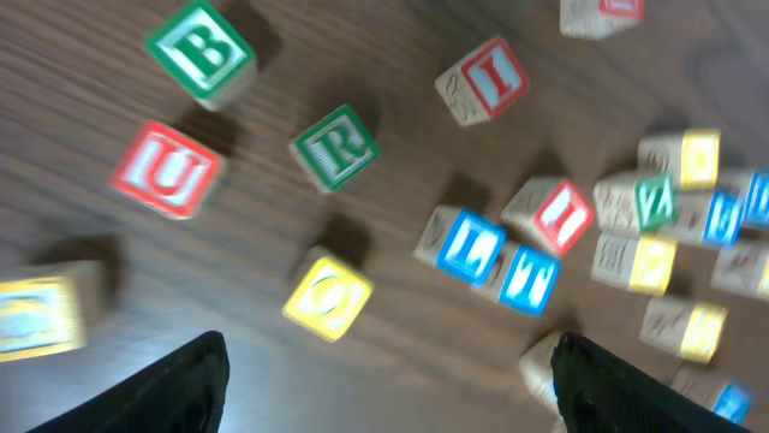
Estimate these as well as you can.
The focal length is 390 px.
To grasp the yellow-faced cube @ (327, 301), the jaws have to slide left.
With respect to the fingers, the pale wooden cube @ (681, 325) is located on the right.
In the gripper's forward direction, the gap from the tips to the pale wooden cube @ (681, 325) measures 4.8 in.
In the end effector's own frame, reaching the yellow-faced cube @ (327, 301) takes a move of 1.0 in left, 1.5 in down and 2.7 in forward.
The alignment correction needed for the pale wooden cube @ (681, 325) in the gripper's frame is 7.4 in right and 3.9 in down.
